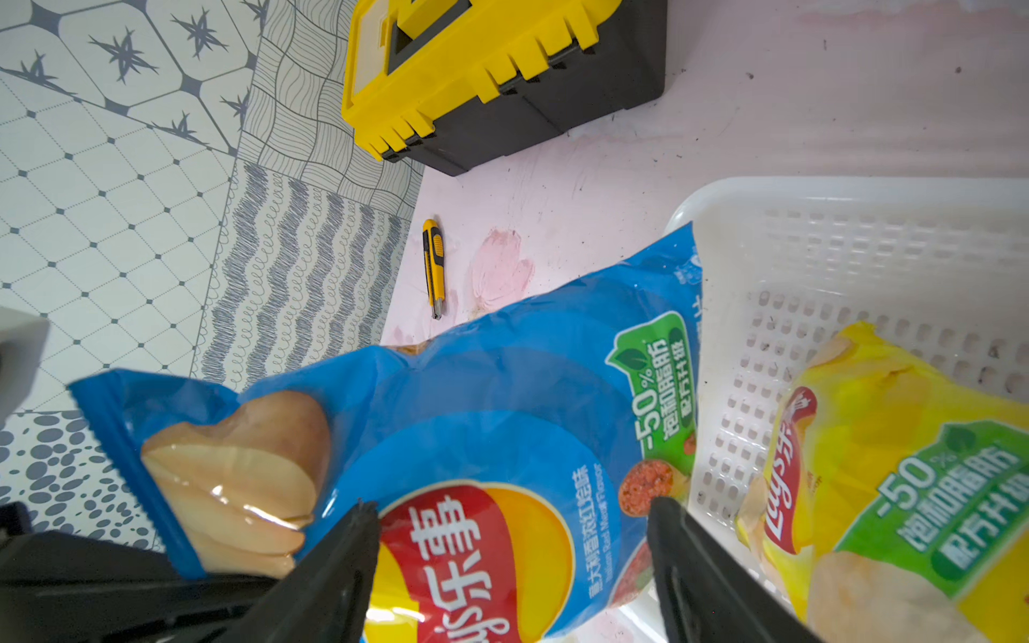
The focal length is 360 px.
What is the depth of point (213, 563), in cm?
11.2
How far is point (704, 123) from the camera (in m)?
0.33
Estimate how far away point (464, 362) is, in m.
0.12
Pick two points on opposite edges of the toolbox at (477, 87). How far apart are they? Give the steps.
Real size: about 36.3 cm
Endpoints: (344, 87), (663, 87)
Size in the image = 663 - 344 = 319 px
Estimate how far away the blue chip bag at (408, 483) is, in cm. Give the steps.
Real size: about 18.5 cm
Endpoints: (165, 545), (695, 411)
Size in the image = sqrt((695 - 165)^2 + (545 - 411)^2) = 547 px
Distance = focal length * real size / size in the image = 360 * 18.5 / 547 = 12.2 cm
